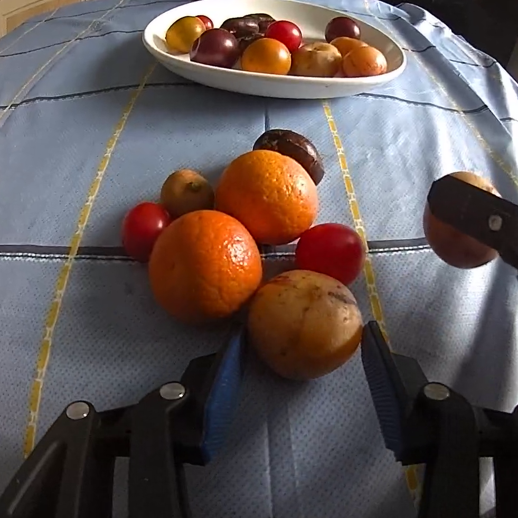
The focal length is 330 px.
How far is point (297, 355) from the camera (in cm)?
10.6
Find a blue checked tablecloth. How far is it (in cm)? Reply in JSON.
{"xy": [43, 124], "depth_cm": 18.7}
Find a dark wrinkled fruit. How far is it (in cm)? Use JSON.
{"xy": [292, 150], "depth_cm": 15.9}
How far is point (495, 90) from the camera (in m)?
0.358
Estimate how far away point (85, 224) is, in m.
0.149
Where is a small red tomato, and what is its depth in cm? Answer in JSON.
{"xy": [144, 230], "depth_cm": 13.1}
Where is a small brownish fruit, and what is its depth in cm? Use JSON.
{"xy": [187, 192], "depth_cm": 14.4}
